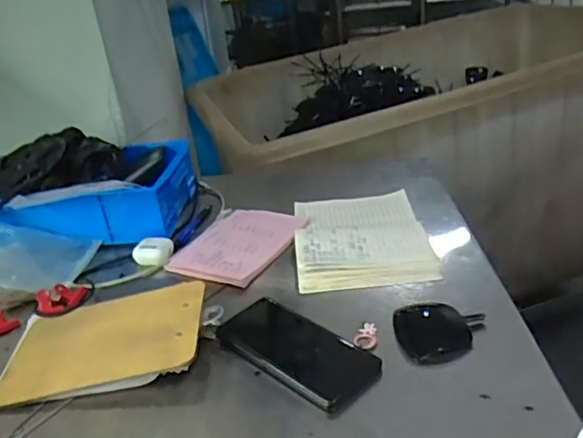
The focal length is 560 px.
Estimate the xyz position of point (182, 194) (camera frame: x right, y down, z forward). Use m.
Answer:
(-0.172, -0.038, 0.884)

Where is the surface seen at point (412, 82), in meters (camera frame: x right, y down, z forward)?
(0.361, -0.409, 1.680)

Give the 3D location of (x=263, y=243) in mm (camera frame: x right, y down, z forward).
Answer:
(-38, 33, 752)

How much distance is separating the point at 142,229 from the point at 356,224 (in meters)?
0.31

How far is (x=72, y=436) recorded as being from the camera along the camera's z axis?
0.51m

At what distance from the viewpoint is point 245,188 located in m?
1.11

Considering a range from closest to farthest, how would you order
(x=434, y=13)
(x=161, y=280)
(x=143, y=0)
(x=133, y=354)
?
(x=133, y=354), (x=161, y=280), (x=143, y=0), (x=434, y=13)

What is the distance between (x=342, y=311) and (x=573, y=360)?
1420 mm

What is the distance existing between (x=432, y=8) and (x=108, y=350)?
246.7 centimetres

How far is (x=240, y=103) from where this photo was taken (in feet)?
5.46

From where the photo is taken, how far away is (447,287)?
0.63 m

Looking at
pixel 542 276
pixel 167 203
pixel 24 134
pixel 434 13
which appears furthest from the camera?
pixel 434 13

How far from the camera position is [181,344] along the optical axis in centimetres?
55.6

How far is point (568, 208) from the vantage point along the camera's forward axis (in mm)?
1679

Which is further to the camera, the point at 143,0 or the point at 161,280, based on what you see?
the point at 143,0

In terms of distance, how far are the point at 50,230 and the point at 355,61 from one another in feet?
3.90

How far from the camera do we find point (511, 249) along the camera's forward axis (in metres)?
1.62

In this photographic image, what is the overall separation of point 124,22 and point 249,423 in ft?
3.28

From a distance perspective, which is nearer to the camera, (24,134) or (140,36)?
(24,134)

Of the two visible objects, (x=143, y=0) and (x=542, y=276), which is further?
(x=542, y=276)

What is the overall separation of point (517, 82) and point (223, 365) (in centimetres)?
104.0

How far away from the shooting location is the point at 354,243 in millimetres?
725

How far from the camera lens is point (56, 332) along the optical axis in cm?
62.7
